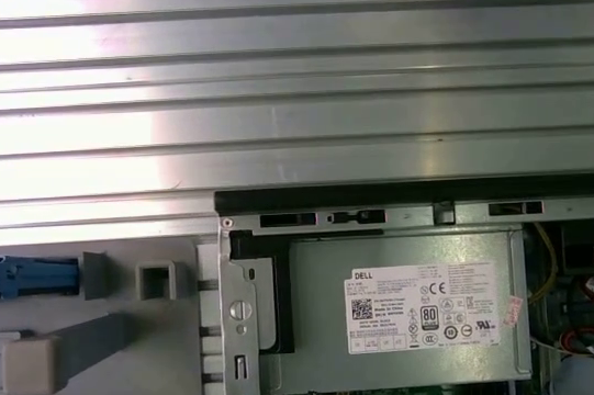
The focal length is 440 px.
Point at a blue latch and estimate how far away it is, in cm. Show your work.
Position in the image: (6, 278)
Edges: (16, 257), (16, 296)
Size in the image = 296 - 257 = 39 px
Physical size ~ 2.3 cm
Distance from the camera = focal length * physical size / size in the image = 440 * 2.3 / 39 = 25.9 cm
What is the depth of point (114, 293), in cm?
36.7
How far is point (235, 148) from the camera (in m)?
0.378
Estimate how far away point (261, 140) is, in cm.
37.9
